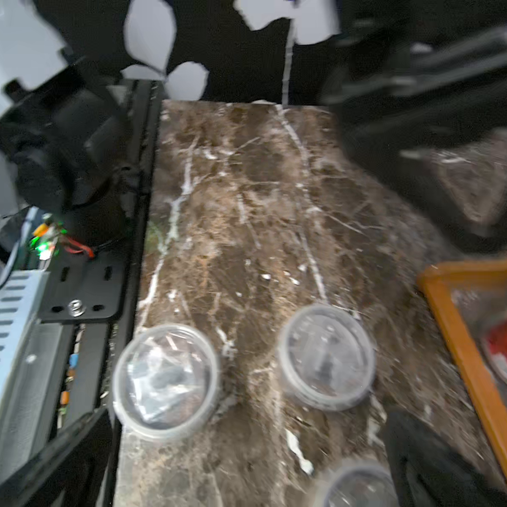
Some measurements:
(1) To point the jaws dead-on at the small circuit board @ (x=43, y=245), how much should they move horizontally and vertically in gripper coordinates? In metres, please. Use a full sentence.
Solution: The alignment correction needed for the small circuit board @ (x=43, y=245) in the tool frame is 0.210 metres left and 0.031 metres down.
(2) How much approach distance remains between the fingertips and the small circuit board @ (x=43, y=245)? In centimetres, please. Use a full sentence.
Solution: The remaining forward travel before the fingers are even with the small circuit board @ (x=43, y=245) is 20.5 centimetres.
